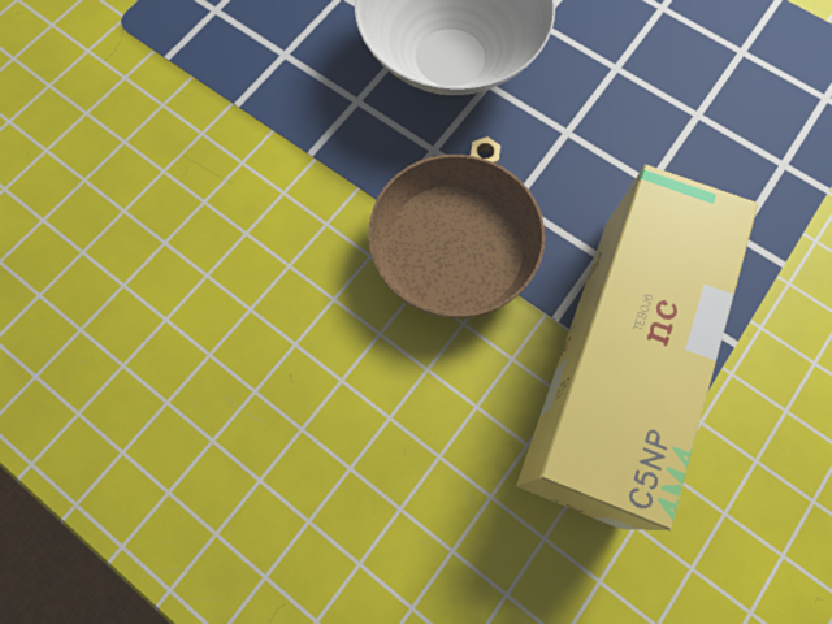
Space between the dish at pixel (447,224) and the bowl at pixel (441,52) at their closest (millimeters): 32 millimeters
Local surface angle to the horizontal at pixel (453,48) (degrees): 0°
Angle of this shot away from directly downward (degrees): 18°
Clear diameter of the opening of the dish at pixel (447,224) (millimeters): 89 millimeters
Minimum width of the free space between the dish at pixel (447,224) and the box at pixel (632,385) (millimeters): 28 millimeters
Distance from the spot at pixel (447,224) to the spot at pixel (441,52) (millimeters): 117 millimeters
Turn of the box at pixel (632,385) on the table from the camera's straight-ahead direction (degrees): 21°
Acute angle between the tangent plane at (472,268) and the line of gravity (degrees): 90°
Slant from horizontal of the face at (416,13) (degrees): 46°
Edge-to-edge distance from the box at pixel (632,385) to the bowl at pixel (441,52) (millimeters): 85 millimeters
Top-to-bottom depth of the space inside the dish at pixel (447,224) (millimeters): 19 millimeters
